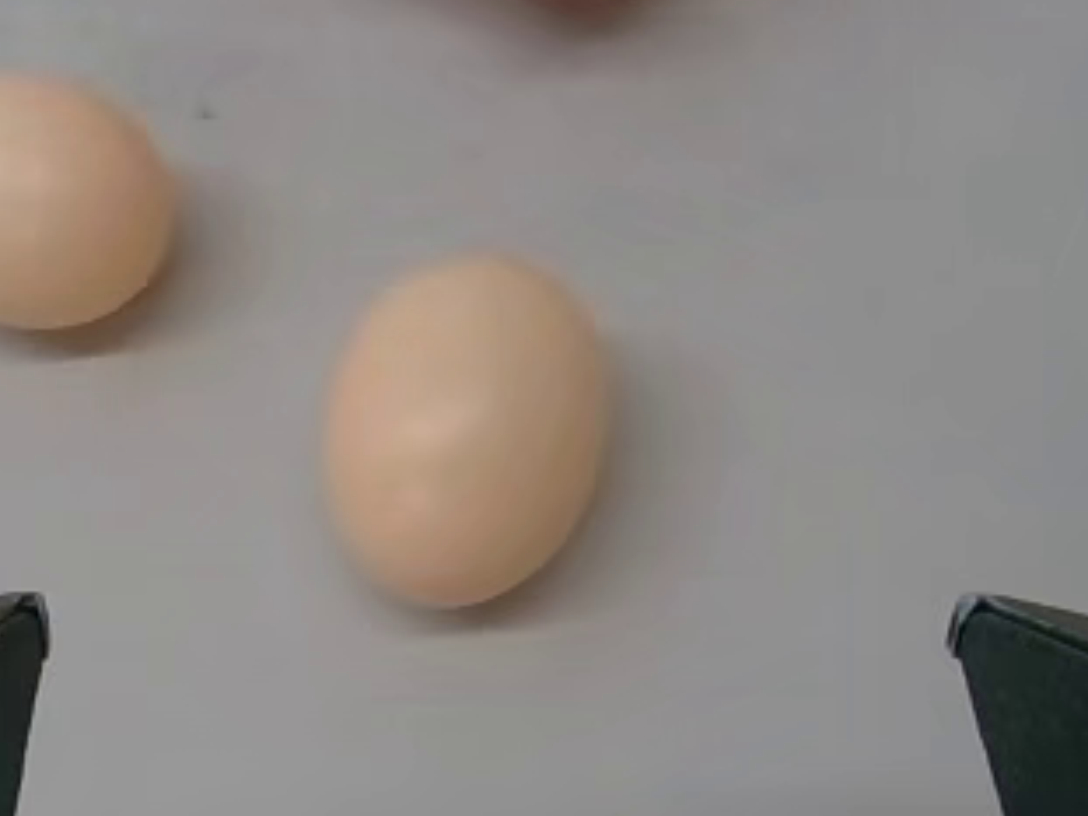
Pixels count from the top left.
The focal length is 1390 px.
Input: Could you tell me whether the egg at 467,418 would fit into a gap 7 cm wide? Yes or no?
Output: Yes
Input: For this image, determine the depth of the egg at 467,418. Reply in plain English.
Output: About 17 cm.
